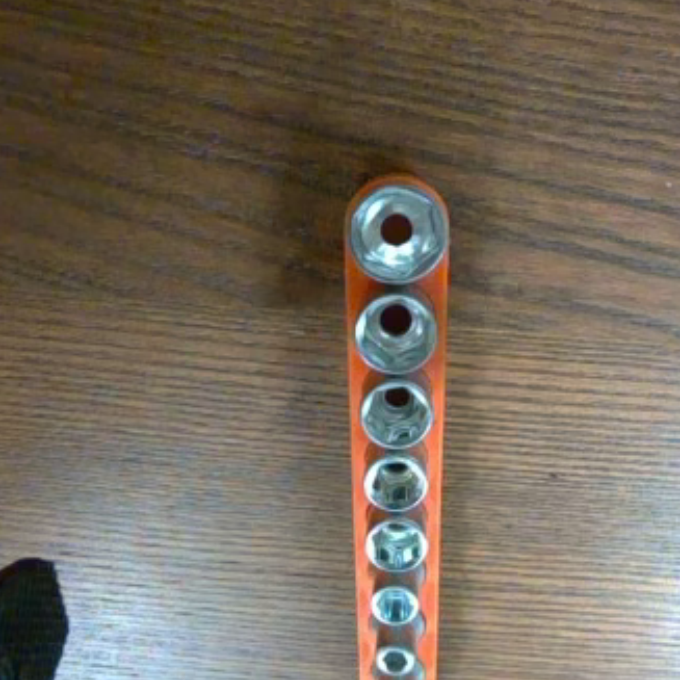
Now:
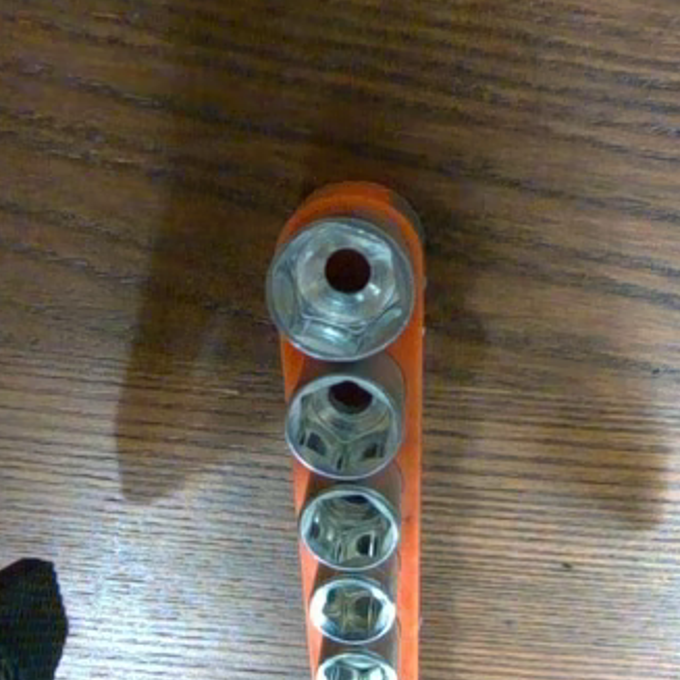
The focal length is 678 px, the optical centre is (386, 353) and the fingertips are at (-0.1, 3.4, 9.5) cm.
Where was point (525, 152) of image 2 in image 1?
[517, 153]
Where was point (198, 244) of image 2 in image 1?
[282, 218]
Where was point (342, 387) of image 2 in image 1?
[391, 312]
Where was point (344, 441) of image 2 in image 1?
[391, 352]
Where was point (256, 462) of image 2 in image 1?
[314, 390]
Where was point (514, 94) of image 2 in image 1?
[510, 113]
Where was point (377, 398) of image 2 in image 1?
[418, 314]
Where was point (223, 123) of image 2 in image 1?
[306, 131]
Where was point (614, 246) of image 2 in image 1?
[581, 221]
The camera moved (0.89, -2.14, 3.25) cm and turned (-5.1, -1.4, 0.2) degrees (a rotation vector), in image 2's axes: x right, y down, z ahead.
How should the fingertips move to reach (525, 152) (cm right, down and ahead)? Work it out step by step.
In image 1: (517, 153)
Lens distortion: small
With the camera's turn undone = (517, 153) rotated by (5.1, 1.4, -0.2) degrees = (538, 84)
Shift in y = 84 - 152 = -68 px
Pixels from centre = 84 - 353 = -269 px
Depth = (focal length * move down - pixels from centre * move ahead) / shift = (678 * (-2.14) - (-269) * 3.25) / (-68) = (-1450.92 - (-874.25)) / (-68) = -576.67 / (-68) = 8.5 cm
Right of the camera = (x - centre x) * depth / focal length = (525 - 386) * 8.5 / 678 = 1.7 cm
Down from the camera = (y - centre y) * depth / focal length = (152 - 353) * 8.5 / 678 = -2.5 cm
From the fingertips = (right, down, depth) - fingertips = (1.7, -2.5, 8.5) - (-0.1, 3.4, 9.5) = (1.8, -5.9, -1.0) cm
Would the fingertips close on that exact spot? no
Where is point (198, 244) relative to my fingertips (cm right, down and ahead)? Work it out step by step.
In image 1: (282, 218)
Lens distortion: small
With the camera's turn undone = (282, 218) rotated by (5.1, 1.4, -0.2) degrees = (296, 155)
Shift in x = 296 - 198 = 98 px
Pixels from centre = 296 - 386 = -90 px
Depth = (focal length * move right - pixels from centre * move ahead) / shift = (678 * 0.89 - (-90) * 3.25) / 98 = (603.42 - (-292.5)) / 98 = 895.92 / 98 = 9.1 cm
Right of the camera = (x - centre x) * depth / focal length = (198 - 386) * 9.1 / 678 = -2.5 cm
Down from the camera = (y - centre y) * depth / focal length = (244 - 353) * 9.1 / 678 = -1.5 cm
From the fingertips = (right, down, depth) - fingertips = (-2.5, -1.5, 9.1) - (-0.1, 3.4, 9.5) = (-2.4, -4.9, -0.4) cm
Would the fingertips close on that exact spot? no
